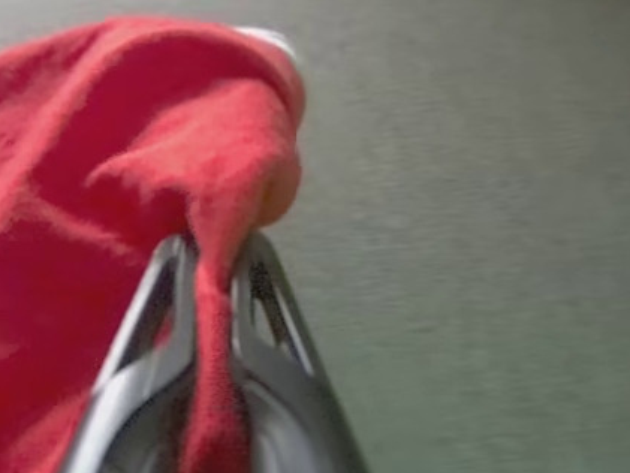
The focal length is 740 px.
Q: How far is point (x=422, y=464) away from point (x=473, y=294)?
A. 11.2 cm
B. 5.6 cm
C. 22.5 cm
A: B
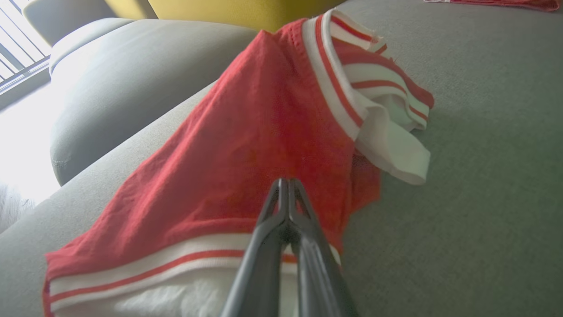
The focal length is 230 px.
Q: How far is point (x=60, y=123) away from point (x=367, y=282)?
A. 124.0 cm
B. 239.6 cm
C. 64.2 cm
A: C
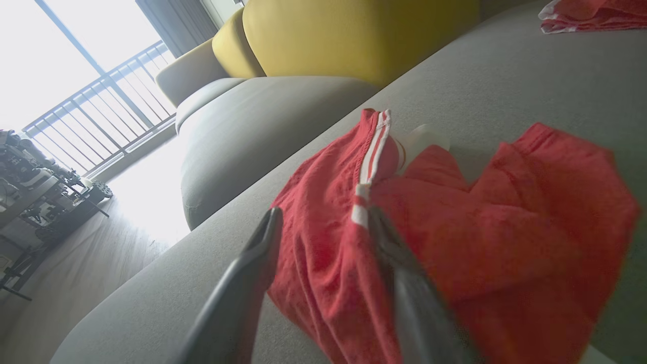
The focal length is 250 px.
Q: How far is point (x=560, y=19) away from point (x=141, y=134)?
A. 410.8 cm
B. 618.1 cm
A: A
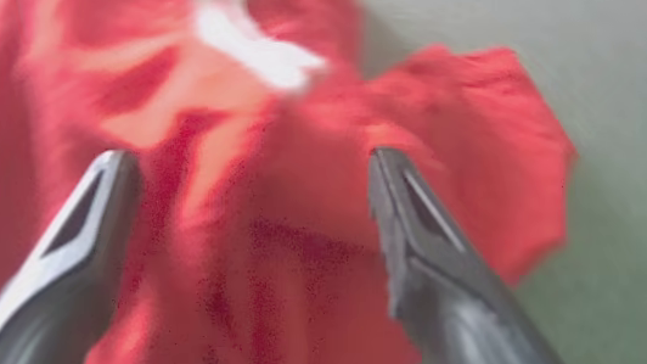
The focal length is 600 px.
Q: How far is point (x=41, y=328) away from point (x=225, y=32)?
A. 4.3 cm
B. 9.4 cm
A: B
